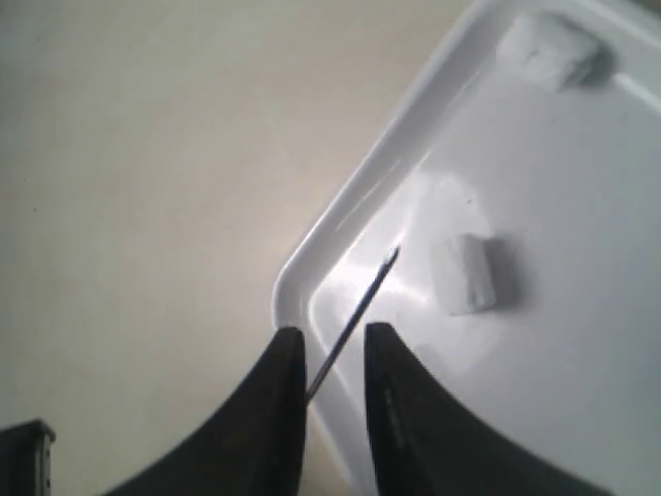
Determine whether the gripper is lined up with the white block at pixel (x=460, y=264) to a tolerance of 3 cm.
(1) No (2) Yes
1
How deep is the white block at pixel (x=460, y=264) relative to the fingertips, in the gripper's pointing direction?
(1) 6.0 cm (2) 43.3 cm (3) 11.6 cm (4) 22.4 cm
1
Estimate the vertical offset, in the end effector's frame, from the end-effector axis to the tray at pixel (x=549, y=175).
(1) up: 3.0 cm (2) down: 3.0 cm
1
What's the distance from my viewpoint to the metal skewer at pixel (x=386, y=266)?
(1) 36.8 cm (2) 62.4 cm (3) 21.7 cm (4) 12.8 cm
3
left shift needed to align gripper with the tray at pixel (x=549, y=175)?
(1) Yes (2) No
2
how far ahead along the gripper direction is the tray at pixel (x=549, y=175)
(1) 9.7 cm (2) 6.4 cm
2
